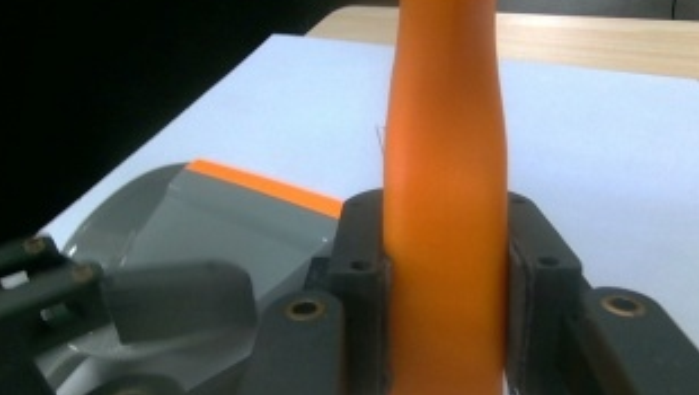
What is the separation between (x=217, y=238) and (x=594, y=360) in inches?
11.39

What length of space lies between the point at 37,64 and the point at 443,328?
78.2 cm

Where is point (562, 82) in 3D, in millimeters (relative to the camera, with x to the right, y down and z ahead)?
(144, -78, 321)

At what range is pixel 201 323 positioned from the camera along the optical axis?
15.0 cm

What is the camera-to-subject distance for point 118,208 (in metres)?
0.36

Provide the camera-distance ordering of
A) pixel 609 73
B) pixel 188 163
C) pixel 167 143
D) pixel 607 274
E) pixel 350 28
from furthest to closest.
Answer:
pixel 350 28
pixel 167 143
pixel 188 163
pixel 609 73
pixel 607 274

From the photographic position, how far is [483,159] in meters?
0.08

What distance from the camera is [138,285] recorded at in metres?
0.14

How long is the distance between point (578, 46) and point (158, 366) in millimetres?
367

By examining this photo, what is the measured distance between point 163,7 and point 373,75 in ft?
1.80

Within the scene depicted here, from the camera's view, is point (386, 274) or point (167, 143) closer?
point (386, 274)

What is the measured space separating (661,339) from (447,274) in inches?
1.29

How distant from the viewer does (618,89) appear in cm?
29.8

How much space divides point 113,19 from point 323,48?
0.45 metres

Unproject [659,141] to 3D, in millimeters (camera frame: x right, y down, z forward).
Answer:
(173, -32, 260)

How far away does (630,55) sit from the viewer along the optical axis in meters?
0.35

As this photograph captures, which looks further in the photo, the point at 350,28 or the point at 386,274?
the point at 350,28

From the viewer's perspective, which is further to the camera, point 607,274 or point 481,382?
point 607,274

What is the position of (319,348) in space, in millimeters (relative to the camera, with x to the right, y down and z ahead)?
(-4, 19, 63)

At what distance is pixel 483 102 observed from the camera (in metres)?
0.08

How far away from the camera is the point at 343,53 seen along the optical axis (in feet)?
1.47

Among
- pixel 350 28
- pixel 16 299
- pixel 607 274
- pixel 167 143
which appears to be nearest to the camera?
pixel 16 299

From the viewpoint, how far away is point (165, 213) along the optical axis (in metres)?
0.36
